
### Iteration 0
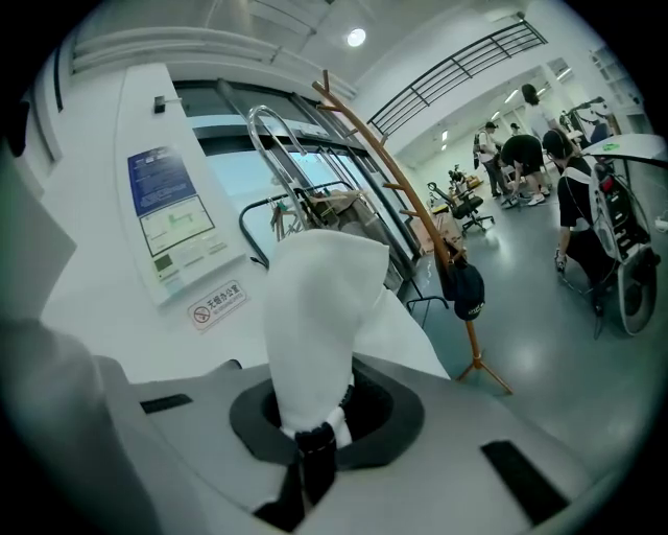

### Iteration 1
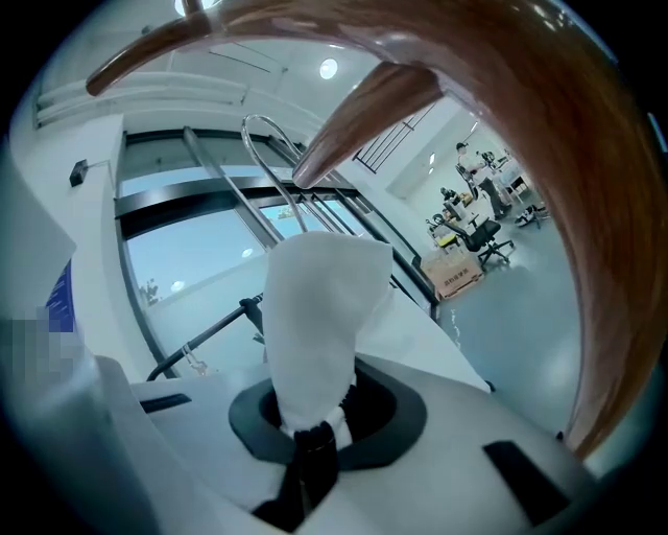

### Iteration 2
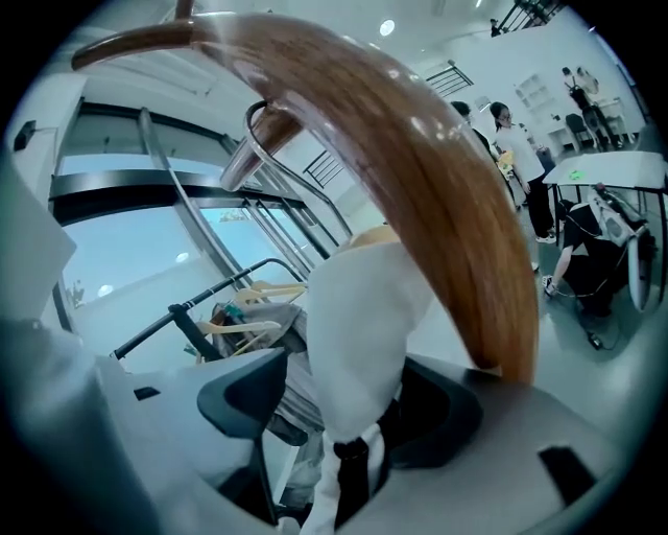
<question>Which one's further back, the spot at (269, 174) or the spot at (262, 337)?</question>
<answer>The spot at (269, 174)</answer>
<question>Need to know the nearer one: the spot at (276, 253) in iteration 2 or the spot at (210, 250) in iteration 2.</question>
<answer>The spot at (210, 250) in iteration 2</answer>
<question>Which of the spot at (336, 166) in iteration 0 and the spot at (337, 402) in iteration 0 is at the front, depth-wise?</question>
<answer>The spot at (337, 402) in iteration 0</answer>
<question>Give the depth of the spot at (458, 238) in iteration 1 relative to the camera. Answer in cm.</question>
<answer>About 241.6 centimetres</answer>
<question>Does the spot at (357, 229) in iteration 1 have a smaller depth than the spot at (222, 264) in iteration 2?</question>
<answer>No</answer>
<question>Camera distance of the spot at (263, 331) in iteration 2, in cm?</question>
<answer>About 44.8 centimetres</answer>
